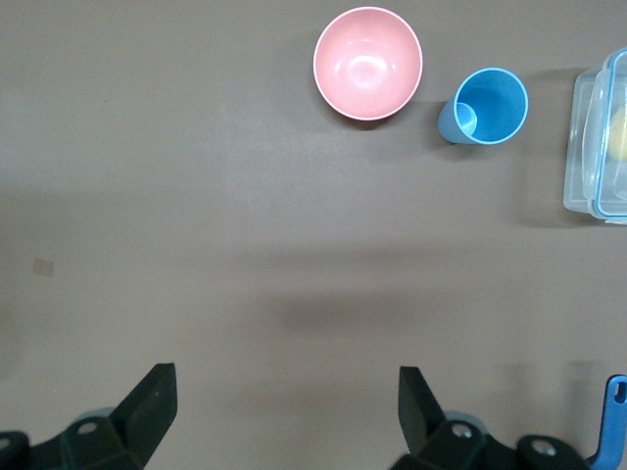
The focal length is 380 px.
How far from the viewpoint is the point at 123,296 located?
0.560 metres

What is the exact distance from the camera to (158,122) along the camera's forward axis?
0.530 metres

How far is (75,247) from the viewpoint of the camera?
0.552 m

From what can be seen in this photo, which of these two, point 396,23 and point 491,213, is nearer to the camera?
point 396,23

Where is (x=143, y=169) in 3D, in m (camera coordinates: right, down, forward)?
(-0.246, -0.095, 0.538)

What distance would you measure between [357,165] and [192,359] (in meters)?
0.377

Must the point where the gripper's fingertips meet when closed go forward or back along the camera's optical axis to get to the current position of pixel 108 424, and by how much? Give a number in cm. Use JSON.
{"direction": "back", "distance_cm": 5.4}

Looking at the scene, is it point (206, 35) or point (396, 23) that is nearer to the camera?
point (396, 23)

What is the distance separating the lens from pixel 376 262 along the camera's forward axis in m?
0.549

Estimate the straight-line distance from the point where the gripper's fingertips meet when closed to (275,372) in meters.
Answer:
0.435

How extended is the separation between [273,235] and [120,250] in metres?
0.227

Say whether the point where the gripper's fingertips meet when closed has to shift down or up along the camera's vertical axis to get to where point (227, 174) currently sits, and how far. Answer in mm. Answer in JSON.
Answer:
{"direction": "up", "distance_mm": 147}

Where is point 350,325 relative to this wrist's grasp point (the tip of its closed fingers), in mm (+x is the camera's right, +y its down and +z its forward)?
(61, 72, 397)

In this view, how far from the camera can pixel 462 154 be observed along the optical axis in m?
0.530

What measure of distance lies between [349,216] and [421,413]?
434mm

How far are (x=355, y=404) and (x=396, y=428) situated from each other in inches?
2.94

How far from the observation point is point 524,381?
1.862 feet

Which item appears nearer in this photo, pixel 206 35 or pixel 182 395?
pixel 206 35

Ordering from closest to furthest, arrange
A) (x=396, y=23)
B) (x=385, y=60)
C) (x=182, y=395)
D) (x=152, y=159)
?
(x=396, y=23), (x=385, y=60), (x=152, y=159), (x=182, y=395)

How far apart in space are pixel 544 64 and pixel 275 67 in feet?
1.206

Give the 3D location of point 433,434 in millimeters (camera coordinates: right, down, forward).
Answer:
(33, 56, 106)

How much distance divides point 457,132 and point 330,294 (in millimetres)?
276

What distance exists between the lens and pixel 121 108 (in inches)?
20.79

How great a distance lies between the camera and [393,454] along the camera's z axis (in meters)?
0.585

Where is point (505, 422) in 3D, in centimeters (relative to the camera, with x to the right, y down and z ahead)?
(29.0, 28.5, 57.6)

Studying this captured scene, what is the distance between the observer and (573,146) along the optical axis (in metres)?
0.519

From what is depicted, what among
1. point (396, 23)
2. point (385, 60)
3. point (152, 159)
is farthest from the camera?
point (152, 159)
